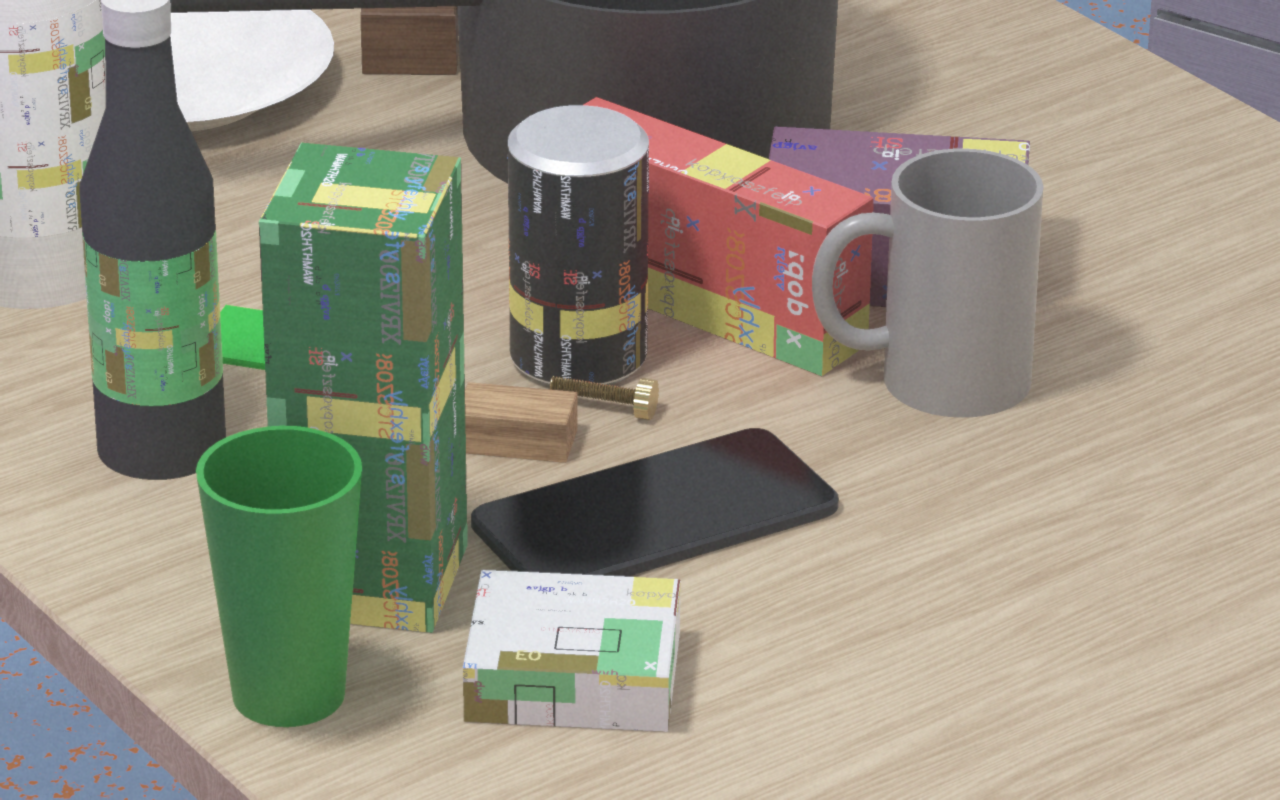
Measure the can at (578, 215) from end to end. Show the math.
True size ≈ 13.0 cm
Opposite edges: (578, 105), (578, 380)
Size in pixels = 380 - 105 = 275 px
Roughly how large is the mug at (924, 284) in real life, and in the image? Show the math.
True size ≈ 12.1 cm
Opposite edges: (917, 409), (932, 152)
Size in pixels = √((932 - 917)² + (409 - 152)²) = 257 px
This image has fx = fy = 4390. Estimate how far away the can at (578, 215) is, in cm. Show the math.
Depth = focal length × true size / size in pixels = 4390 × 13.0 / 275 = 207.5 cm
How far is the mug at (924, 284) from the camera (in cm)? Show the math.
Depth = focal length × true size / size in pixels = 4390 × 12.1 / 257 = 206.7 cm
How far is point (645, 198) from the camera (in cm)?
205.3
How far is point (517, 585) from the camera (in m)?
1.889
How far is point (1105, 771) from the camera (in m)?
1.825
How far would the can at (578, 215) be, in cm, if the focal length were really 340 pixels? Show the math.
Depth = focal length × true size / size in pixels = 340 × 13.0 / 275 = 16.1 cm
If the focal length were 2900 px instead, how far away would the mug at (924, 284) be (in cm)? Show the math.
Depth = focal length × true size / size in pixels = 2900 × 12.1 / 257 = 136.5 cm
